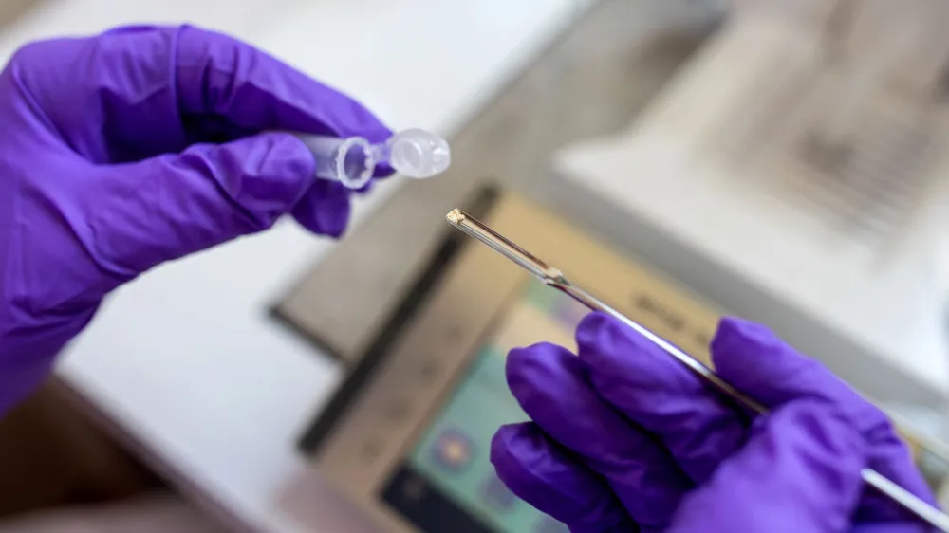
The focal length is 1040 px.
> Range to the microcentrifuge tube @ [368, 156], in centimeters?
23 cm.
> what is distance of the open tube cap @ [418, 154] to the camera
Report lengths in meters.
0.21 m.
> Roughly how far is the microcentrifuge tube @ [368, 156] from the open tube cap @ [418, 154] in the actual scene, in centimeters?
2 cm.
